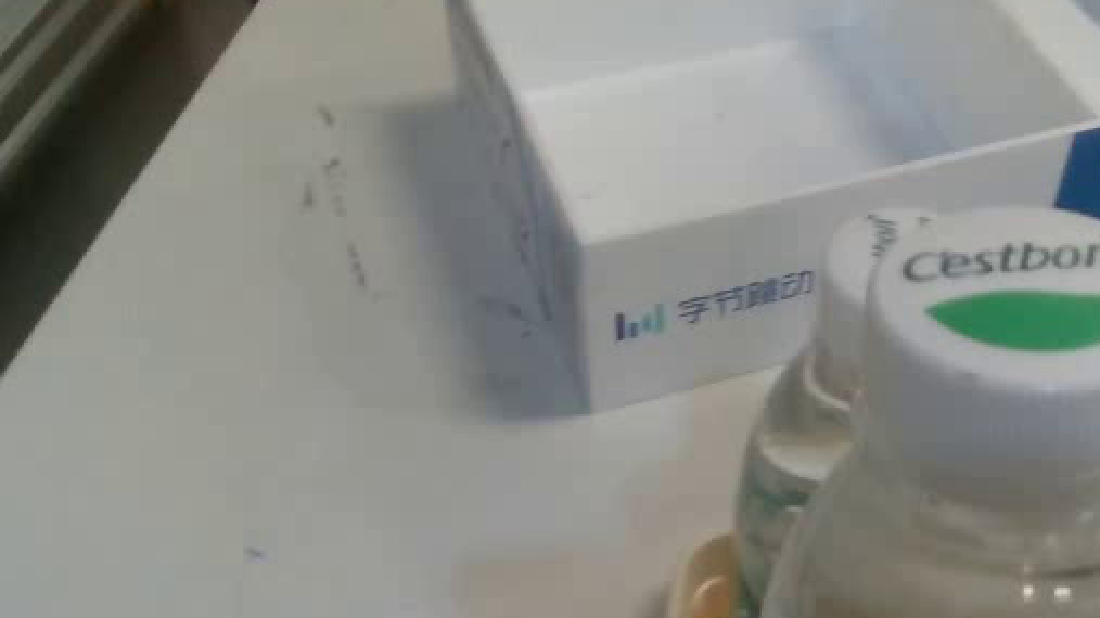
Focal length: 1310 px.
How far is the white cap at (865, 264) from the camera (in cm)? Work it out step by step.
True span ≈ 3.2 cm
Opposite edges: (825, 358), (889, 208)
Span in the image = sqrt((889 - 825)^2 + (358 - 208)^2) = 163 px
Distance = focal length * true span / span in the image = 1310 * 3.2 / 163 = 25.7 cm
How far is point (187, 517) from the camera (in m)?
0.441
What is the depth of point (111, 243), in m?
0.528
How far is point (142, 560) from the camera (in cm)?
42.9
